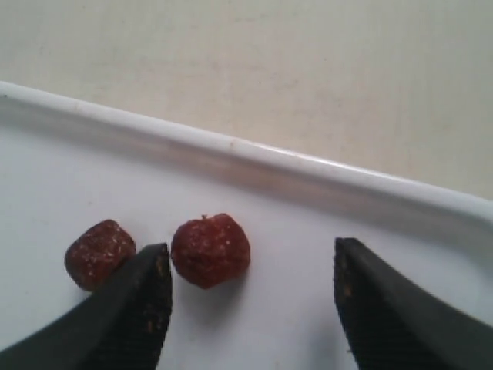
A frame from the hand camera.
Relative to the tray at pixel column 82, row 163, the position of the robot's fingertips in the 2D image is lower.
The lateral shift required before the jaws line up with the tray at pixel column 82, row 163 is 2.8 in to the left.
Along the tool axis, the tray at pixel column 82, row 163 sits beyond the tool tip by 2.2 in.
